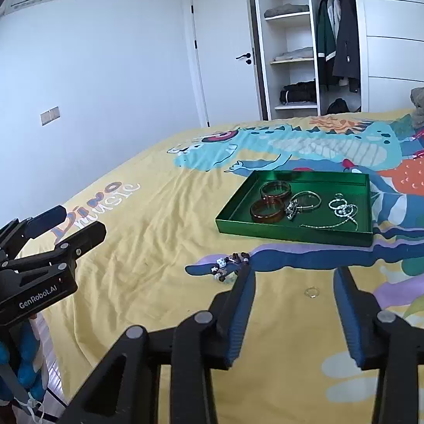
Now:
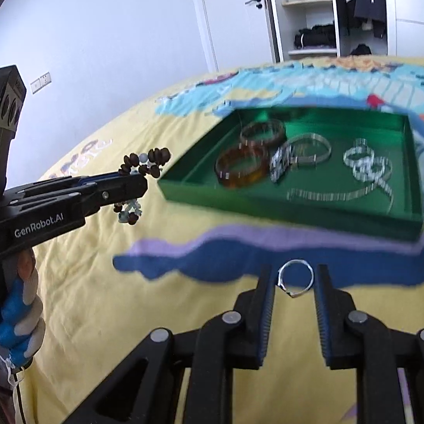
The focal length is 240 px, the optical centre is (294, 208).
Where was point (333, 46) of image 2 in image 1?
[314, 102]
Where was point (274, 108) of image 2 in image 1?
[280, 171]
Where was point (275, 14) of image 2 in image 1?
[264, 71]
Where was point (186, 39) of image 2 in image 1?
[180, 88]
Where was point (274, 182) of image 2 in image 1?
[290, 220]
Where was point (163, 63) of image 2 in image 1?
[160, 111]
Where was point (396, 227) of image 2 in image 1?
[358, 238]
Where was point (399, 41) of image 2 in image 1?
[371, 94]
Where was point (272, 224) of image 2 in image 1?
[293, 242]
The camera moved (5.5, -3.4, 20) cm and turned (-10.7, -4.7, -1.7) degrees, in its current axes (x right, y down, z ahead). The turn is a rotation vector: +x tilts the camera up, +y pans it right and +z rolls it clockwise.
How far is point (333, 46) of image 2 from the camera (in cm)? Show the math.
In image 1: (314, 102)
Lens distortion: too large to triangulate
Depth ≈ 134.0 cm
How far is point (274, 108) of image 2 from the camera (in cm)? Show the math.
In image 1: (280, 171)
Lens distortion: too large to triangulate
Depth ≈ 38.5 cm
